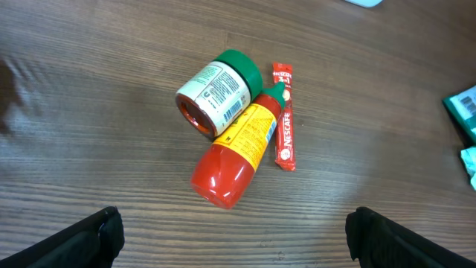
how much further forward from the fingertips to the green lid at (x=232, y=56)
Approx. 21 cm.

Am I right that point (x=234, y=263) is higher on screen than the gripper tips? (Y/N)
N.

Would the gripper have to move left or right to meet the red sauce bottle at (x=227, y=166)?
Left.

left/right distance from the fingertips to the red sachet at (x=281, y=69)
Right 6 cm.

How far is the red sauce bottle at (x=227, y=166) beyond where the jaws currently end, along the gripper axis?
Approx. 14 cm.

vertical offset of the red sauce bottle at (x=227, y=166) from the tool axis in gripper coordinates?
Down 6 cm.

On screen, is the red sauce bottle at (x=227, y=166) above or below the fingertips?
Above.

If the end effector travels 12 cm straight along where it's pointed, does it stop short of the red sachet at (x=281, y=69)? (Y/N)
Y.

